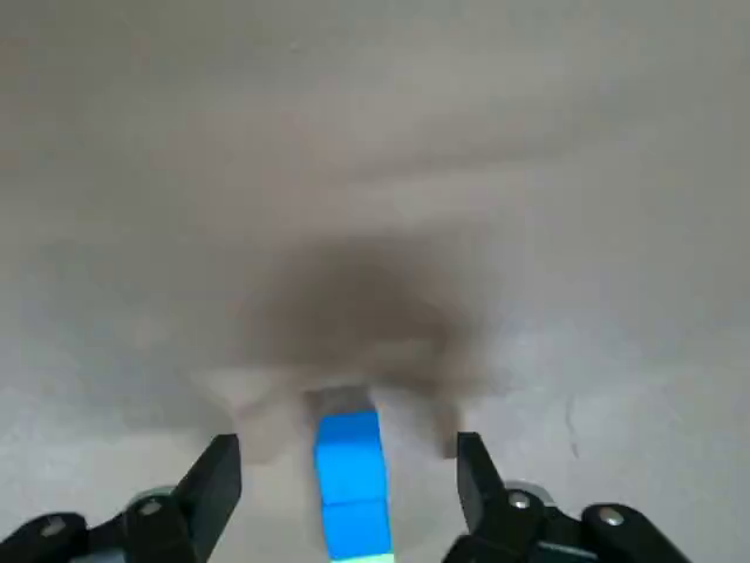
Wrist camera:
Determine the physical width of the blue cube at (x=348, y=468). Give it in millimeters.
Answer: 20 mm
